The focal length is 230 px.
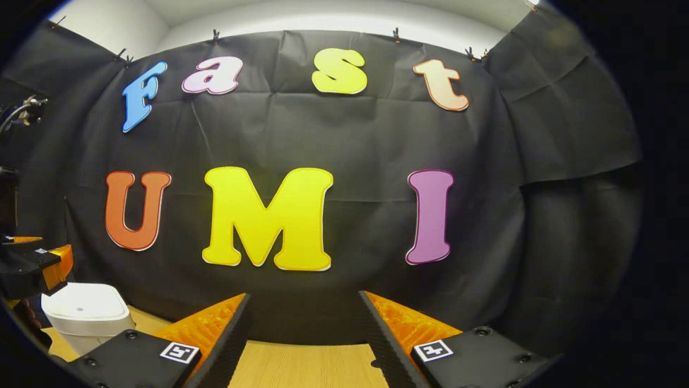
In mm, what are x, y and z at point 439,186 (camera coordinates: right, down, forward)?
(273, -25, 611)

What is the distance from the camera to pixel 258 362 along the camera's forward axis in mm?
440

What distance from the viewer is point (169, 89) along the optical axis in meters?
0.559

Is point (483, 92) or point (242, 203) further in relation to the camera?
point (483, 92)

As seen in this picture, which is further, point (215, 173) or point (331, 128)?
point (331, 128)

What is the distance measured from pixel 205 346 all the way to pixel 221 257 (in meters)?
0.526

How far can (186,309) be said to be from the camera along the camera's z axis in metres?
0.484

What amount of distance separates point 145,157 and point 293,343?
0.837m

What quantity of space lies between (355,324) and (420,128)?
0.700 meters

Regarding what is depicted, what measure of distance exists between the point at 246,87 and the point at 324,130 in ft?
1.041

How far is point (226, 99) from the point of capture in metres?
0.593

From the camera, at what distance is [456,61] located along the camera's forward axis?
2.670 ft

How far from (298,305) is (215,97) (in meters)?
0.762

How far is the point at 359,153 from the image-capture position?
615 mm

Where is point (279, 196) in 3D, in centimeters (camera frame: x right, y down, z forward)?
(-16.3, 0.6, 55.4)

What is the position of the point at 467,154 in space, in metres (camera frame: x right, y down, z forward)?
(0.412, -0.145, 0.661)

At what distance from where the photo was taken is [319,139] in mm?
610

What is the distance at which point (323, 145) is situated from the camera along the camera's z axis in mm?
606

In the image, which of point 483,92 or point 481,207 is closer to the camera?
point 481,207

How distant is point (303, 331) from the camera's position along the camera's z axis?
0.547 m

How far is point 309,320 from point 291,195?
0.404 meters
